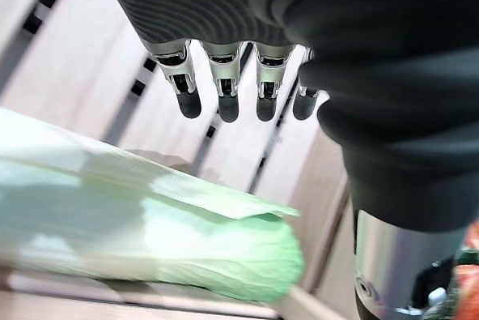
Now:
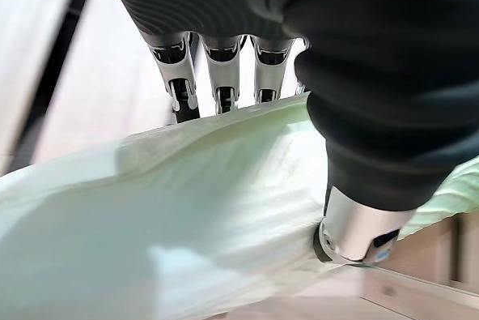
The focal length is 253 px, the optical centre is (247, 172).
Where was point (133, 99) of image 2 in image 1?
[101, 99]
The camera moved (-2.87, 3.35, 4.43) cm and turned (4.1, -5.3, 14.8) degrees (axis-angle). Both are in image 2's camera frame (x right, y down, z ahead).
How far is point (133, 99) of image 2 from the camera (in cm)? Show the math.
In image 1: (101, 99)
Lens distortion: small
Corrected for the turn = (101, 99) rotated by (-4.1, 5.3, -14.8) degrees = (122, 155)
Parallax in y = 155 - 99 = 56 px
Pixels from centre = 155 - 172 = -17 px
Depth = (focal length * move down - pixels from centre * move ahead) / parallax = (253 * 3.35 - (-17) * 4.43) / 56 = (847.55 - (-75.31)) / 56 = 922.86 / 56 = 16.5 cm
